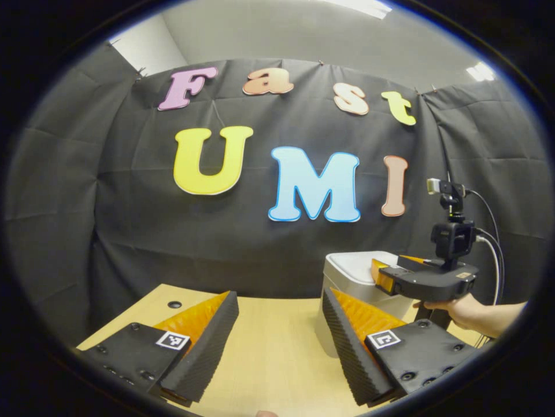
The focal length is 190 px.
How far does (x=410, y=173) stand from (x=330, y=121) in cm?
51.2

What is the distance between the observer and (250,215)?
71.7 centimetres

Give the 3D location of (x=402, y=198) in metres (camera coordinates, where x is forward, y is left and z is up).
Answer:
(0.748, -0.601, 0.061)

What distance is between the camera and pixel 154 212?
67.0 centimetres

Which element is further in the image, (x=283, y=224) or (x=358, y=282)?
(x=283, y=224)

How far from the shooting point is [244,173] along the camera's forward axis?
710 millimetres

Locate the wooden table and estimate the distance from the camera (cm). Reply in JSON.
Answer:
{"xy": [267, 347], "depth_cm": 39.8}

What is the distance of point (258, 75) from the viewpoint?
0.71m

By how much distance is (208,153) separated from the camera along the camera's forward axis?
698 mm

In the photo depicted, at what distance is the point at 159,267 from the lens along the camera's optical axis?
26.67 inches

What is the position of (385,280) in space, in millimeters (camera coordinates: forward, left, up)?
(251, -182, -135)

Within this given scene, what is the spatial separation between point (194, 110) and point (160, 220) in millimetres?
581

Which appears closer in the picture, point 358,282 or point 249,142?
point 358,282

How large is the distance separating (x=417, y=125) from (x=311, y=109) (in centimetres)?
70.7

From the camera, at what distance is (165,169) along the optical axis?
2.222ft

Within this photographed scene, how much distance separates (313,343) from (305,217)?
0.53 meters

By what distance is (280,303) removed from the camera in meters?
0.68
